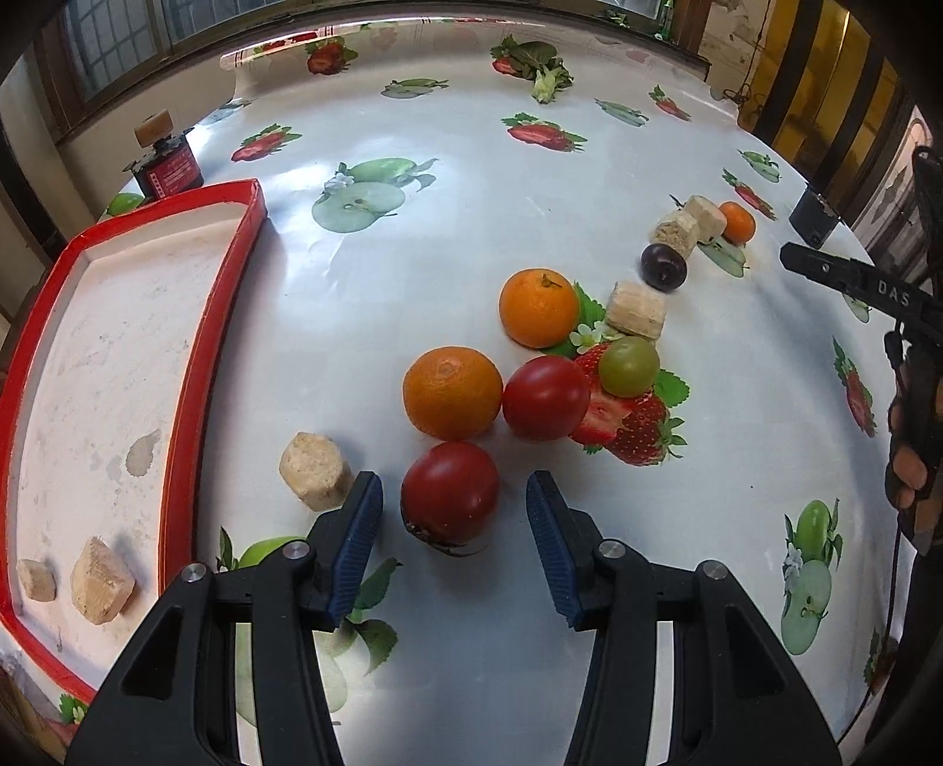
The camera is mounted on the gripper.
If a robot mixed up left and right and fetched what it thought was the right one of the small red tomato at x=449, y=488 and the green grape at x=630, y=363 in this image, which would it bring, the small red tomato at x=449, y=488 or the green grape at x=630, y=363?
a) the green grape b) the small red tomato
b
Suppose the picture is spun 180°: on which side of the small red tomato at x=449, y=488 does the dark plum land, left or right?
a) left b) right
a
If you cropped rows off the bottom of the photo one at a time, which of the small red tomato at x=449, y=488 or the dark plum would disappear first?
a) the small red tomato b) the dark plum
a
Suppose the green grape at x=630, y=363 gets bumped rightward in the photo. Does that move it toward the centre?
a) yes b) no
b
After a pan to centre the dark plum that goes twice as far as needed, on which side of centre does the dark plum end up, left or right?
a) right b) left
b
